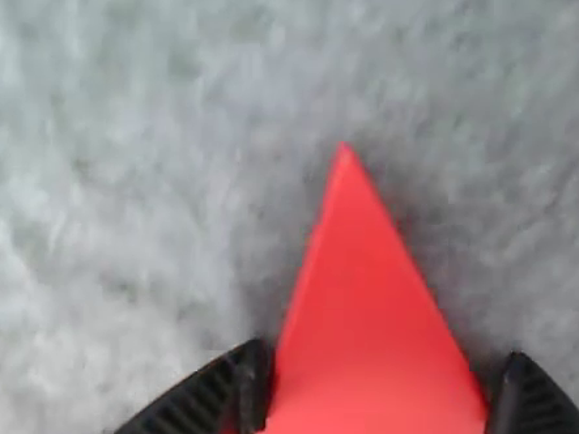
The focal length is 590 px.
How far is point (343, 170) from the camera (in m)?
0.100
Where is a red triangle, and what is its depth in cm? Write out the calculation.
Location: (378, 403)
Edge pixels: (279, 345), (484, 408)
Size in pixels = √((484 − 279)² + (408 − 345)²) = 214 px
True size ≈ 4.3 cm
Distance from the camera = focal length × true size / size in pixels = 590 × 4.3 / 214 = 11.9 cm
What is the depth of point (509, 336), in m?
0.117
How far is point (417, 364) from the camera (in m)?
0.114
